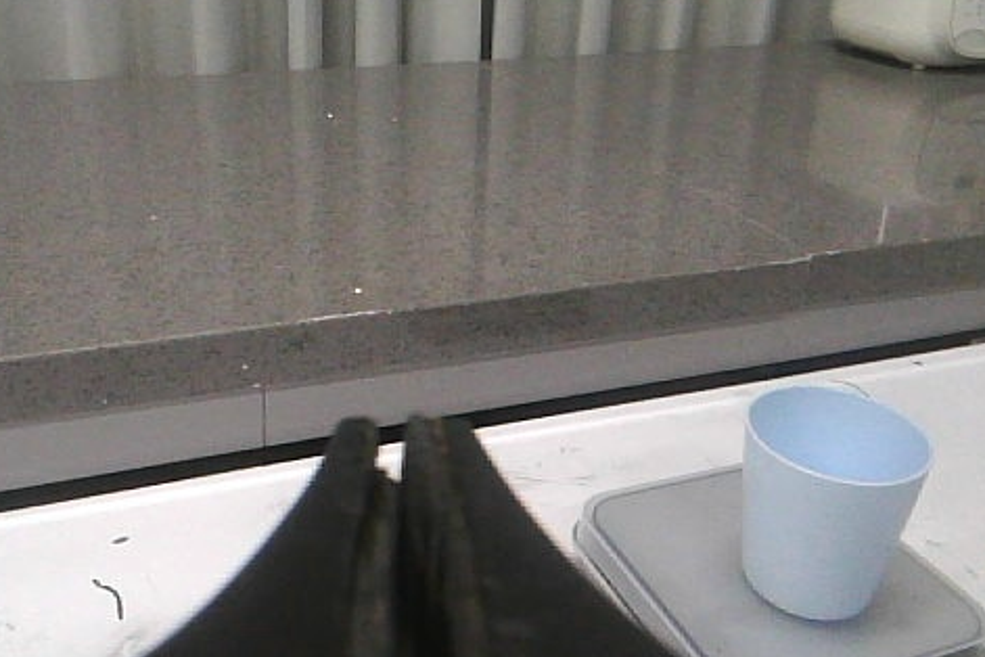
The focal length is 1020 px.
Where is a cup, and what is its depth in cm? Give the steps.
Position in the image: (806, 534)
Endpoints: (774, 604), (855, 396)
Span in pixels = √((855 - 774)² + (604 - 396)²) = 223 px
Physical span ≈ 10.1 cm
Depth = focal length · physical span / span in pixels = 1020 · 10.1 / 223 = 46.2 cm
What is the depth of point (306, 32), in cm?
118.6
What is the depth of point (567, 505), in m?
0.594
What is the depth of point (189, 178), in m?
0.823
